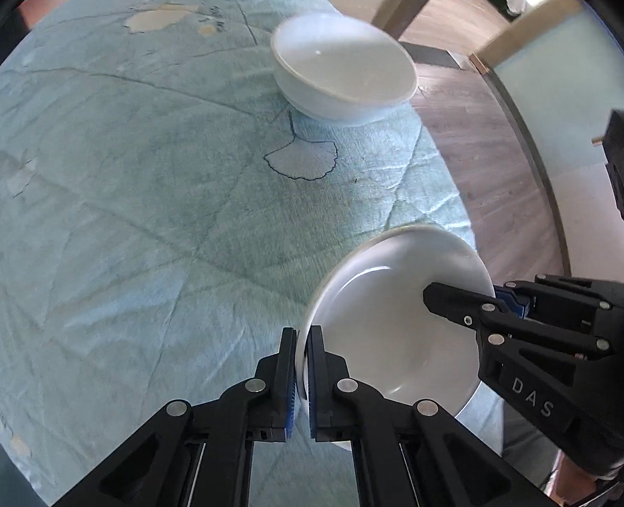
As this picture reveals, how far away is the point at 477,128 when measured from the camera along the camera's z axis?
37.47 inches

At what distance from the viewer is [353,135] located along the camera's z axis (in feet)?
0.58

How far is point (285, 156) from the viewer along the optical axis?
0.556ft

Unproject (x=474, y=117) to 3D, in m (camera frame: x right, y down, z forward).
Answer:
(0.802, -0.677, 0.956)

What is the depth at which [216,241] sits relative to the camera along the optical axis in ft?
0.50

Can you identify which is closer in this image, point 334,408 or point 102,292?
point 334,408

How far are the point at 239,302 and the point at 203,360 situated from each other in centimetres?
4.5

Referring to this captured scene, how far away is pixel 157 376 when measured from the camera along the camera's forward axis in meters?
0.13

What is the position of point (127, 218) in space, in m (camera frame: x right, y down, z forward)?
(-0.126, -0.025, 0.142)

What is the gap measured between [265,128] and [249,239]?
8.4 centimetres

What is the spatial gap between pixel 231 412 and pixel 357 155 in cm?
17.2

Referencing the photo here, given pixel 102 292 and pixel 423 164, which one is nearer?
pixel 102 292

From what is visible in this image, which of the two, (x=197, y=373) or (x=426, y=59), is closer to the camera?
(x=197, y=373)

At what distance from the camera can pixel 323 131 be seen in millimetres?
176

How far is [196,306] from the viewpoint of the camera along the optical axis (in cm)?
14.5

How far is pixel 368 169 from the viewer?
174 millimetres

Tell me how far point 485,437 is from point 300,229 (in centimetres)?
32.2

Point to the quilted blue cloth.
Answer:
(136, 210)
